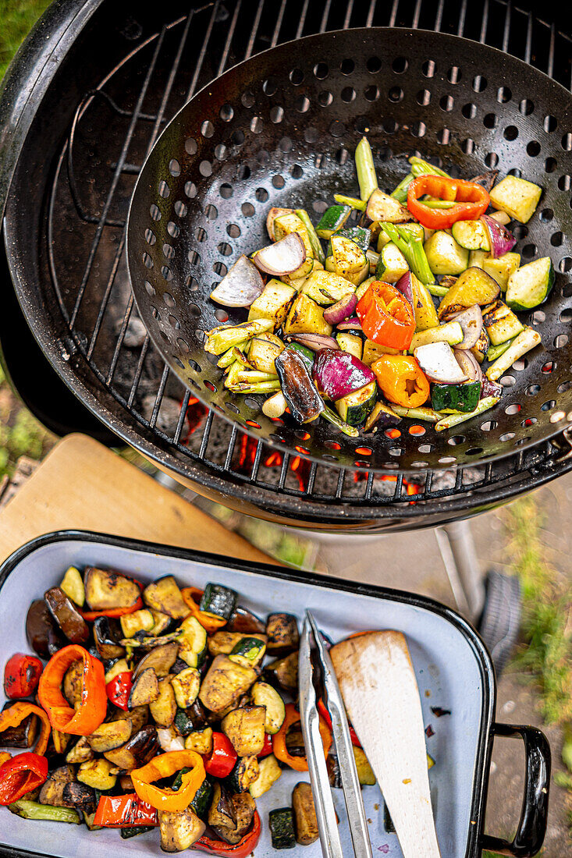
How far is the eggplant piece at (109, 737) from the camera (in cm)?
91.4
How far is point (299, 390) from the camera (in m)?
0.859
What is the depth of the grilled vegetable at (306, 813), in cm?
90.9
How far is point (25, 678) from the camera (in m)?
0.933
